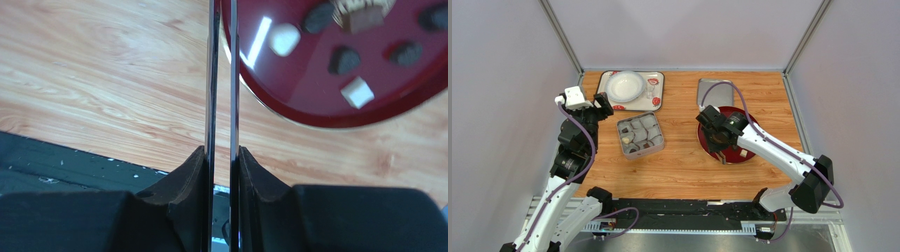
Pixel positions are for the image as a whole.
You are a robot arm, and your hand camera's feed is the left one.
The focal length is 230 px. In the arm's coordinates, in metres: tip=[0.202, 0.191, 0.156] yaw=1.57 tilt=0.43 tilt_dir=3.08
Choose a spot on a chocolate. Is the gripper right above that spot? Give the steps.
Chocolate: at (344, 59)
Spot straight below the gripper: (218, 88)
Offset right in the image ≈ 0.140 m
Offset up in the image ≈ 0.037 m
Image right, in the arm's axes = (cos(yaw), sin(yaw)) = (cos(1.57), sin(1.57)) = (0.001, 1.000)
Image up, in the arm's axes = (-sin(yaw), cos(yaw)) = (-1.000, 0.001)
Move = offset right × image right + offset up × image up = 0.140 × (0.001, 1.000) + 0.037 × (-1.000, 0.001) = (-0.037, 0.140) m
Goal = tip + move = (0.202, 0.191) + (-0.037, 0.140) = (0.165, 0.331) m
Distance to move = √((-0.037)² + 0.140²) = 0.145 m
Lined up (within 0.02 m)? 0.145 ≥ 0.02, so no
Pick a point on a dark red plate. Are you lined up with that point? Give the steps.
Dark red plate: at (315, 99)
Spot straight below the gripper: (218, 88)
Offset right in the image ≈ 0.125 m
Offset up in the image ≈ -0.017 m
Image right, in the arm's axes = (cos(yaw), sin(yaw)) = (cos(1.57), sin(1.57)) = (0.001, 1.000)
Image up, in the arm's axes = (-sin(yaw), cos(yaw)) = (-1.000, 0.001)
Move = offset right × image right + offset up × image up = 0.125 × (0.001, 1.000) + (-0.017) × (-1.000, 0.001) = (0.017, 0.125) m
Goal = tip + move = (0.202, 0.191) + (0.017, 0.125) = (0.219, 0.316) m
Distance to move = √(0.017² + 0.125²) = 0.126 m
Lined up (within 0.02 m)? 0.126 ≥ 0.02, so no
